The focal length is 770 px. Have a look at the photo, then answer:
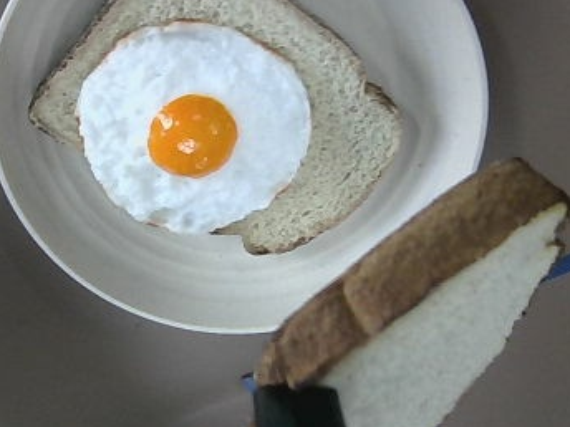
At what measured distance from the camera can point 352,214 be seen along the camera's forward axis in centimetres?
34.7

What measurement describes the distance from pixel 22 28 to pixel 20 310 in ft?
0.50

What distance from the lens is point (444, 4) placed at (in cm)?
28.6

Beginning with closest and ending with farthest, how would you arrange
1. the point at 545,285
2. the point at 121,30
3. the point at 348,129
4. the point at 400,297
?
the point at 400,297, the point at 121,30, the point at 348,129, the point at 545,285

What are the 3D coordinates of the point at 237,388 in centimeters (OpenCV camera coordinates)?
(-2.5, 9.0, 40.5)

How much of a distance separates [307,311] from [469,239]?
0.04 meters

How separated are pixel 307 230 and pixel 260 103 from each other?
68 mm

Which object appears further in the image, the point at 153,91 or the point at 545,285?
the point at 545,285

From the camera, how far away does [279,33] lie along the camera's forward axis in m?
0.29

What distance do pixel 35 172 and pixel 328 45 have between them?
133mm

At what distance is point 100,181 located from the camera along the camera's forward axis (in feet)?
1.02

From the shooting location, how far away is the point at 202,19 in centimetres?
29.0

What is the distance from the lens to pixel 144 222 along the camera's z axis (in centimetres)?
34.2

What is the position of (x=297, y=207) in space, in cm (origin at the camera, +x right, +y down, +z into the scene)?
(0.5, -0.3, 33.5)

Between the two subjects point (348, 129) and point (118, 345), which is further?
point (118, 345)

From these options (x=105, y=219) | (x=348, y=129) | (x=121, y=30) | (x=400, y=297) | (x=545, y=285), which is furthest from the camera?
(x=545, y=285)

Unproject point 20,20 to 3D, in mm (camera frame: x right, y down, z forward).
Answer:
(-100, -73, 282)

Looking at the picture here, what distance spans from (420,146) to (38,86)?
0.525 feet

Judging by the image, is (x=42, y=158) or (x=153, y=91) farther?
(x=42, y=158)

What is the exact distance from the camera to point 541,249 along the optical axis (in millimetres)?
178

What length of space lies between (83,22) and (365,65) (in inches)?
4.57

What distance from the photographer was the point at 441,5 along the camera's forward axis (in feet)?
0.94

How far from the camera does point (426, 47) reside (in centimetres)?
30.4
